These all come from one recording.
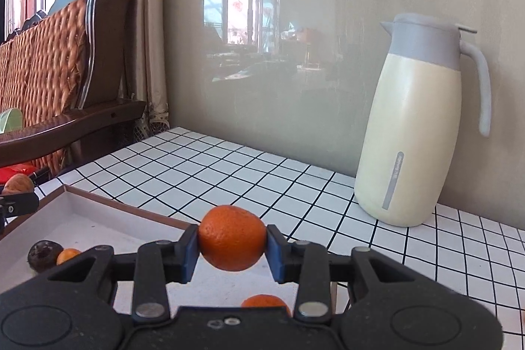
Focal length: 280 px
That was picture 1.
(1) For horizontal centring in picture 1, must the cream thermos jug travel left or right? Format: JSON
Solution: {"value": "left"}
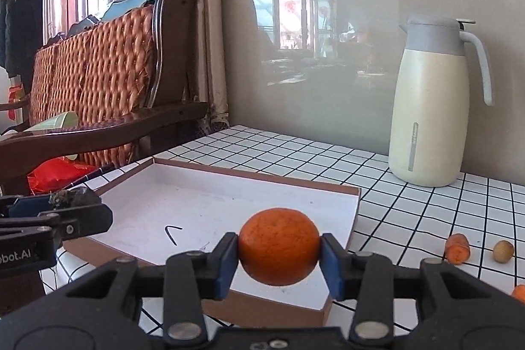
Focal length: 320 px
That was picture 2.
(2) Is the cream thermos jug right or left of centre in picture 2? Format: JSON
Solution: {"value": "right"}
